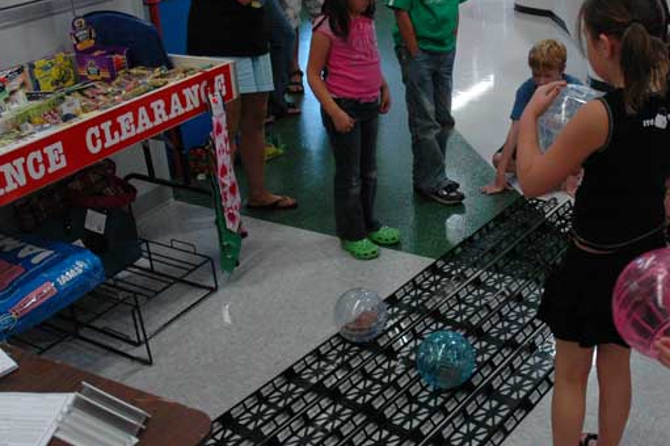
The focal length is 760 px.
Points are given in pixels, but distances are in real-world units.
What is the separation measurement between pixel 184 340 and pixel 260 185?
1136mm

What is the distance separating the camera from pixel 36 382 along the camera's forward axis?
1562 millimetres

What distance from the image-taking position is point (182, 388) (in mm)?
2636

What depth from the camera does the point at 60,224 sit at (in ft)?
10.3

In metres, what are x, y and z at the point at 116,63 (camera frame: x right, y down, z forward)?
(-0.89, -0.65, 3.19)

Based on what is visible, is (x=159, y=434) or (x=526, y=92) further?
(x=526, y=92)

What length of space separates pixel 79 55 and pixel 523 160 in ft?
7.25

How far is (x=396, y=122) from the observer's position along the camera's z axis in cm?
499

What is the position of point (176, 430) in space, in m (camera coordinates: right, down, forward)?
(-0.29, 0.38, 1.41)

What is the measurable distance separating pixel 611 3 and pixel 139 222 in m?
2.78

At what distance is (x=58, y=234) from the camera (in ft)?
10.3

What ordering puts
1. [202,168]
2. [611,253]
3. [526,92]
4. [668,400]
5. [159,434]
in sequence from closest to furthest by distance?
[159,434] → [611,253] → [668,400] → [526,92] → [202,168]

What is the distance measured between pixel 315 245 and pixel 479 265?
78 cm

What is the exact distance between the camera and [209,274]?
3.37 meters

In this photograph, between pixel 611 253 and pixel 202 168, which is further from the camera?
pixel 202 168

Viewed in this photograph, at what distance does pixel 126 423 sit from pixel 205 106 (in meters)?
1.89

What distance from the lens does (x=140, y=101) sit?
9.24ft

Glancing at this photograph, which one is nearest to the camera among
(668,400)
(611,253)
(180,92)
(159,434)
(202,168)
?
(159,434)

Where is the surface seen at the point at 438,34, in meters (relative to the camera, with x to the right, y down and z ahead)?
(0.47, -0.86, 3.43)

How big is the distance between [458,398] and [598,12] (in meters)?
1.36

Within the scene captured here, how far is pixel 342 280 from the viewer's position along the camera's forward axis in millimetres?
3206

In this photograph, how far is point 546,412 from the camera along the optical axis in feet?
7.74

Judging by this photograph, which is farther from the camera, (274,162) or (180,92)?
(274,162)
